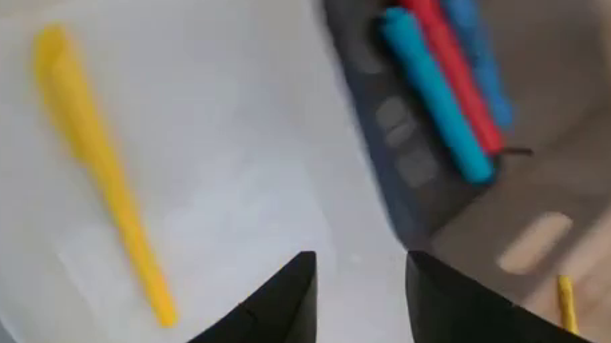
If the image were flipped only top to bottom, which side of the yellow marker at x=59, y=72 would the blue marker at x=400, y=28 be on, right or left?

Right

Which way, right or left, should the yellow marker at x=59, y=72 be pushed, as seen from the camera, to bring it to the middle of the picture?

Right

